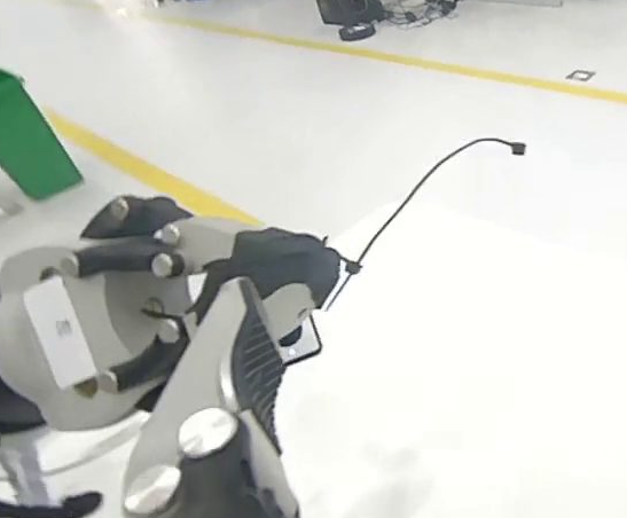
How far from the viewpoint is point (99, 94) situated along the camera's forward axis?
12.276ft

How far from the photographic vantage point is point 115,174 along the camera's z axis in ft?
8.97

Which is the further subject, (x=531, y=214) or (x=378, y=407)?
(x=531, y=214)

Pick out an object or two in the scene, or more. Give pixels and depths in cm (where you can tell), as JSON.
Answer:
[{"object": "green bin", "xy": [9, 133], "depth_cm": 252.0}, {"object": "zip tie", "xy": [408, 201]}]

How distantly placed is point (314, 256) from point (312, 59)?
3.44 meters

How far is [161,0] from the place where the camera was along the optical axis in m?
5.66

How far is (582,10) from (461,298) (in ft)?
10.89

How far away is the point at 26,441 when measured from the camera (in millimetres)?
277

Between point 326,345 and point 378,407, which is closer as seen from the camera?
point 378,407

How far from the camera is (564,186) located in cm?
163.0

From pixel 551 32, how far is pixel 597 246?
197.8 centimetres

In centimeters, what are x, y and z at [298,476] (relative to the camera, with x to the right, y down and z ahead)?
(-0.5, 15.4, 39.4)

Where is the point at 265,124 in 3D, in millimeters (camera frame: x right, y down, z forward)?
(-198, -674, 2775)

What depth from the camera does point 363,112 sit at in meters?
2.57

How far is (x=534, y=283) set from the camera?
0.46 metres

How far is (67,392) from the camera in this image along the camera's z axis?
234mm

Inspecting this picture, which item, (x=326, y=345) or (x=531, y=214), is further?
(x=531, y=214)

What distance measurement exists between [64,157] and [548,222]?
2.06 meters
